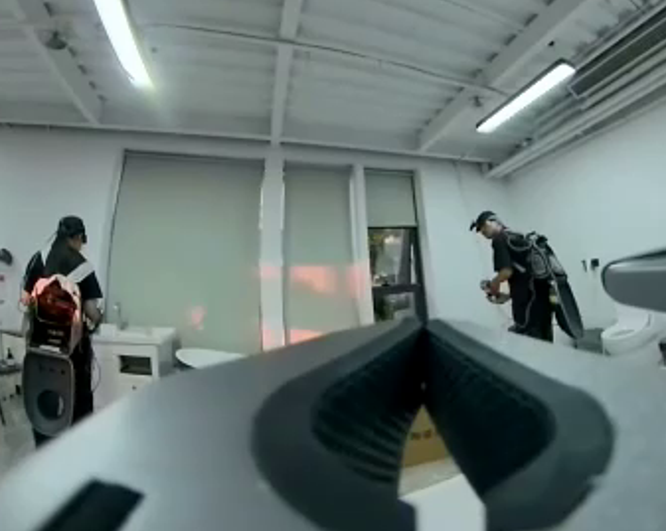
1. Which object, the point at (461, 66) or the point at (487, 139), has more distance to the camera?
That's the point at (487, 139).
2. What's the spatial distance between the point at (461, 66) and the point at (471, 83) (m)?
Roughly 0.24 meters.
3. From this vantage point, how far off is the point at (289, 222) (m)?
The depth is 3.26 meters.
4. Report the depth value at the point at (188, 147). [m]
Somewhere near 2.98 meters.
